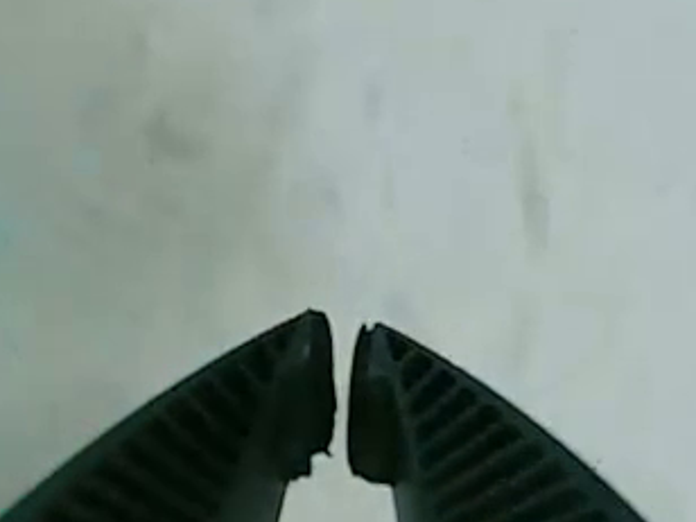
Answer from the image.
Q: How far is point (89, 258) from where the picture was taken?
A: 6.8 in
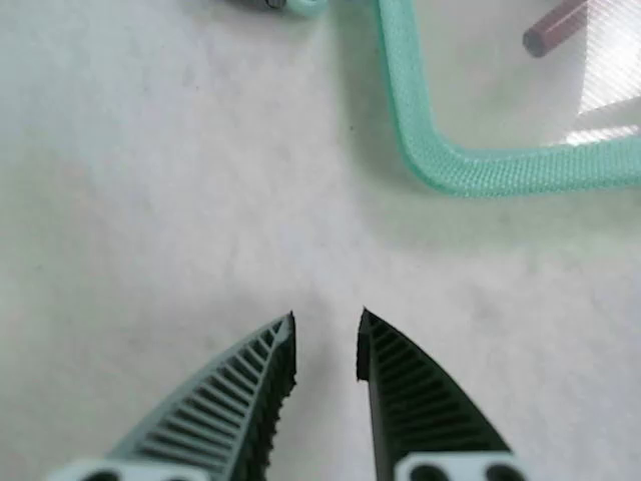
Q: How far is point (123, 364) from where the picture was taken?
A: 7.0 in
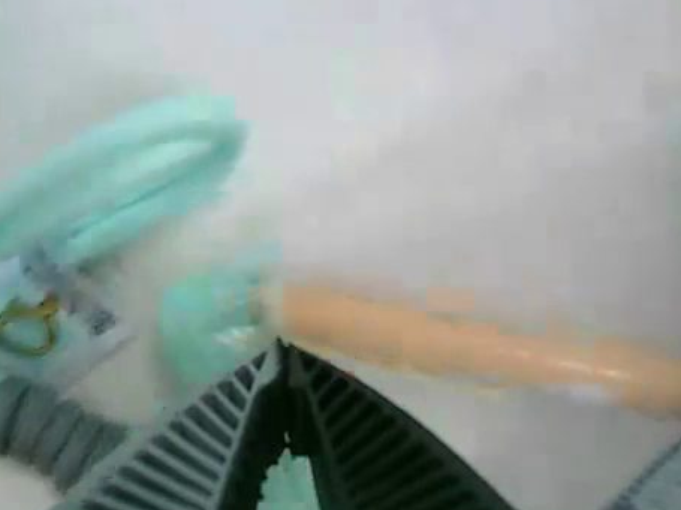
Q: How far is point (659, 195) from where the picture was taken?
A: 6.2 in
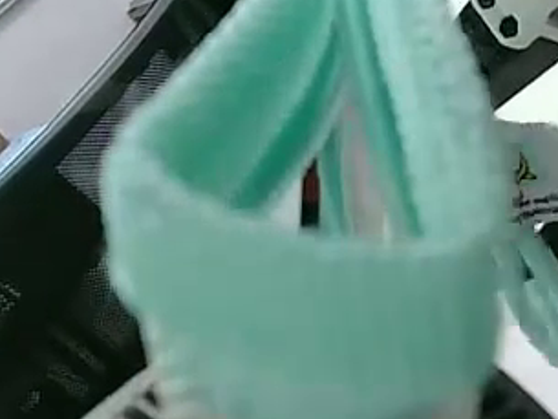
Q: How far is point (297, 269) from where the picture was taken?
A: 4.4 in
